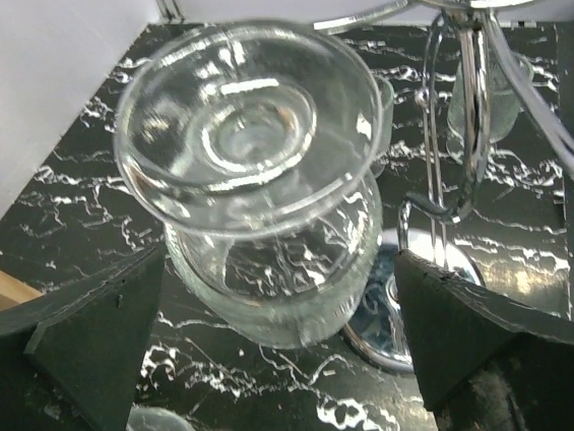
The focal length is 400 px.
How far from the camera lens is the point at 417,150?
490 millimetres

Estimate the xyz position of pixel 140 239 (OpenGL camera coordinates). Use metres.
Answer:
(-0.184, -0.030, -0.495)

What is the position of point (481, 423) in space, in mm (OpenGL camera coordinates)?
(42, -45, -87)

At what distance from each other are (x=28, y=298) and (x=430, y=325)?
0.320m

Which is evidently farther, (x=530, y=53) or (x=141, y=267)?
(x=530, y=53)

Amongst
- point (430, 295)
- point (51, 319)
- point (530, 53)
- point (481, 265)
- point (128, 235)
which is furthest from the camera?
point (530, 53)

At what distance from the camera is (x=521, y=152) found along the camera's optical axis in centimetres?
46.2

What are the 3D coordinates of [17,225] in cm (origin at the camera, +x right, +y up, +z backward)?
(-37.8, -1.4, -54.6)

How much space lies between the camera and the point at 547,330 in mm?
75

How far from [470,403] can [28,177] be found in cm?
66.9

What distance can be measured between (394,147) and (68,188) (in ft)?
1.508

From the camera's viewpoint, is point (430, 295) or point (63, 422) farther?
point (430, 295)

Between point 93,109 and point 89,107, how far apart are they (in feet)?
0.041

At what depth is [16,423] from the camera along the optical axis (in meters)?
0.069

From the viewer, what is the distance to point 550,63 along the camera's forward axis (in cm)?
52.5

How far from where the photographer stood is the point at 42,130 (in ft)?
1.960

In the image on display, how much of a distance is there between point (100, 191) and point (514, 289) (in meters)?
0.521

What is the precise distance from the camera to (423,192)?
1.502 ft

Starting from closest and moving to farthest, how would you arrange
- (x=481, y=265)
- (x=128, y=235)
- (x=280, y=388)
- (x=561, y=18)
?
1. (x=280, y=388)
2. (x=481, y=265)
3. (x=128, y=235)
4. (x=561, y=18)

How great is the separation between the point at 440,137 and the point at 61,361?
1.621ft

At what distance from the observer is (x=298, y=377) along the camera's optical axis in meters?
0.377

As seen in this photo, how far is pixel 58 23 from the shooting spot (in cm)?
59.3
